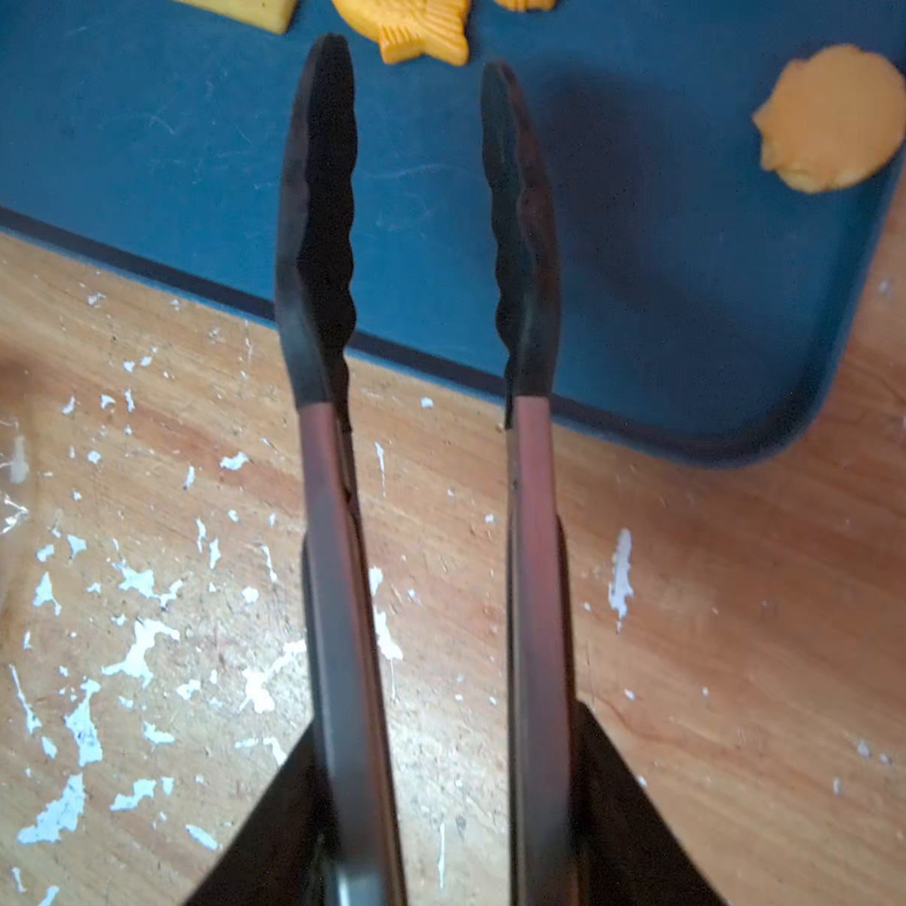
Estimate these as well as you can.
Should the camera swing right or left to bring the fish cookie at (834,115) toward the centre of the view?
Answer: Right.
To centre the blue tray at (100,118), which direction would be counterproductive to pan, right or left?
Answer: Right.
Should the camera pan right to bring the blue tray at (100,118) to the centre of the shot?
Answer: No.
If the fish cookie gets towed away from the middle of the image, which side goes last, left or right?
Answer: Left.
